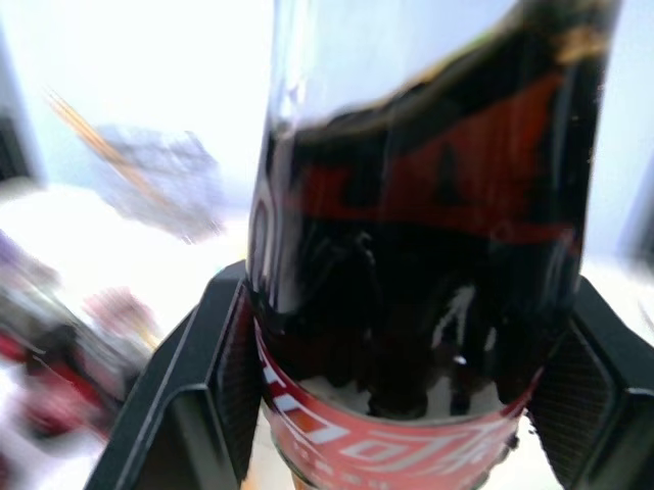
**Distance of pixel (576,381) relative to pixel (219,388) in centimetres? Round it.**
5 centimeters

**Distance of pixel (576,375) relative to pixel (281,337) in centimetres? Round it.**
5 centimeters

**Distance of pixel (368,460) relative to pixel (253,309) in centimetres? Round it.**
3 centimeters

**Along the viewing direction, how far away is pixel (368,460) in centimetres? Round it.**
6 centimeters

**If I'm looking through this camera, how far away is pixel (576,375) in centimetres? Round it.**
6 centimeters

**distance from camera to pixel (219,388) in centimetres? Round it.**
6 centimeters

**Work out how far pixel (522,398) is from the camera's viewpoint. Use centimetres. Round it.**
6 centimeters

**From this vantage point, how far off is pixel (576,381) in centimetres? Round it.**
6 centimeters

